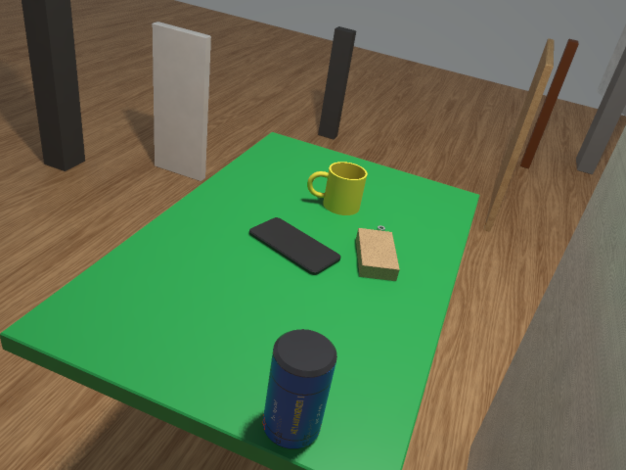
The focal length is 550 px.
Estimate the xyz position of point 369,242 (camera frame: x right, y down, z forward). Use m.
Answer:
(0.095, 0.012, 0.917)

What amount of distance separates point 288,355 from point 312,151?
0.768 metres

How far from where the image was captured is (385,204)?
108.8 centimetres

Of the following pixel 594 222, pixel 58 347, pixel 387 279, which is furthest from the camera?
pixel 594 222

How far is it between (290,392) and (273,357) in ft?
0.124

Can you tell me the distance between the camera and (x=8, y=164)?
8.168 feet

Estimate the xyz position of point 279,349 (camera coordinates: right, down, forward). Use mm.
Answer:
(-34, 115, 550)

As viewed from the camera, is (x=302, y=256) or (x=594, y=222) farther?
(x=594, y=222)

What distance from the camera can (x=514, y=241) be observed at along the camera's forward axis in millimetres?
2573

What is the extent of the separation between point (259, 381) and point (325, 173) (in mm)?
460

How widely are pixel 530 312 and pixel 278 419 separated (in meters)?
1.797

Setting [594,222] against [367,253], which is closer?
[367,253]

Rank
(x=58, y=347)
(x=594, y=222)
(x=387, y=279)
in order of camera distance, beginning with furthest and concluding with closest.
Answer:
(x=594, y=222), (x=387, y=279), (x=58, y=347)

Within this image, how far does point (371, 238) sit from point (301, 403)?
0.426 m

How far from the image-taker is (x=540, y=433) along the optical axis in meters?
0.906

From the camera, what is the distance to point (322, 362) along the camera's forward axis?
1.781ft

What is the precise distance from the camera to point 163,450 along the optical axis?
1.423 m

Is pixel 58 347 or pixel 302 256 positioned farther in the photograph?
pixel 302 256

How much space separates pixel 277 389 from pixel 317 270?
1.060 feet

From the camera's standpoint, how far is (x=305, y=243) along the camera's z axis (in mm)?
917

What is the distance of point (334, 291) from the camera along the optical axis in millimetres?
835

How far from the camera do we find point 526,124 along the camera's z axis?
231.5 centimetres

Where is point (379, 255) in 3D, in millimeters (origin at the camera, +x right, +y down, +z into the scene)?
(108, 33, 890)
